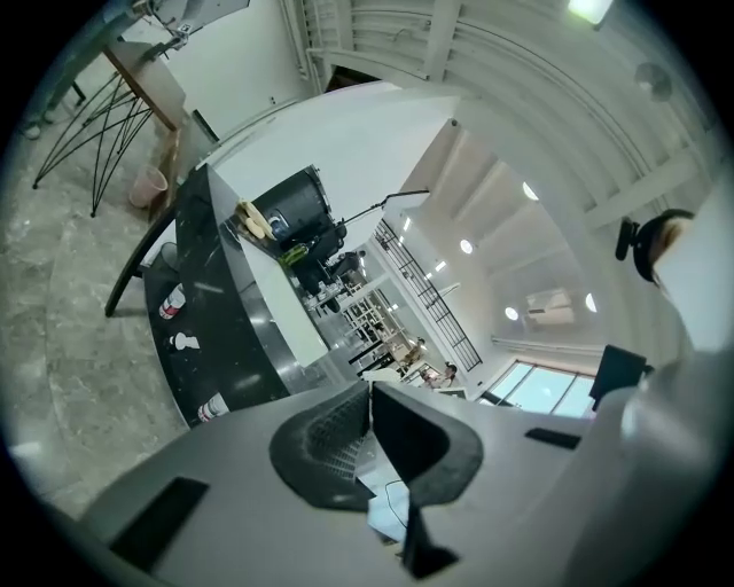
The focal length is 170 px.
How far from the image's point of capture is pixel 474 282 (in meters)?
5.948

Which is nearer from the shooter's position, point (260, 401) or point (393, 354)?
point (260, 401)

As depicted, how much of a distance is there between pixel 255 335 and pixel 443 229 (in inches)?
274.91

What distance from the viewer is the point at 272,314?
1.275ft

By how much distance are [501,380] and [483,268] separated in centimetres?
410.5

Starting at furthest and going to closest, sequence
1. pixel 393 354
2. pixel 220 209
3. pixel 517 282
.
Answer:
pixel 517 282 → pixel 393 354 → pixel 220 209

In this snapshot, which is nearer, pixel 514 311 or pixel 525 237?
pixel 525 237

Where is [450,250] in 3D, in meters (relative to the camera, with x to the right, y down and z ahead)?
(2.949, -1.661, 6.056)

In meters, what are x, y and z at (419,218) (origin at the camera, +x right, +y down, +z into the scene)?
(1.839, -2.947, 6.223)

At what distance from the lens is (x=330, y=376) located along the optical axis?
481 mm

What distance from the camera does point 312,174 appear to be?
1.314m

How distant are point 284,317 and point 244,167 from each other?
114.2 cm

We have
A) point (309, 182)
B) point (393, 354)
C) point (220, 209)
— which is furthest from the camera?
point (393, 354)

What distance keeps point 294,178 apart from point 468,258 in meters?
6.373

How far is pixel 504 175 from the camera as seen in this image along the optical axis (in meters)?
3.673

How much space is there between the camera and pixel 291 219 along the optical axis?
151.4 cm

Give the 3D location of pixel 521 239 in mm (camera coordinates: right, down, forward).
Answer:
(4518, -1684, 4125)

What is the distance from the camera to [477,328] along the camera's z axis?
5985mm

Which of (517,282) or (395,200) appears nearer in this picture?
(395,200)

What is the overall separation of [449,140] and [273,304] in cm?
672.5

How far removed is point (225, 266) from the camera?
0.299 meters

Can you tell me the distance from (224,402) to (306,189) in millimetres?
1657

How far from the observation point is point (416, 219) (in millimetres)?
6251
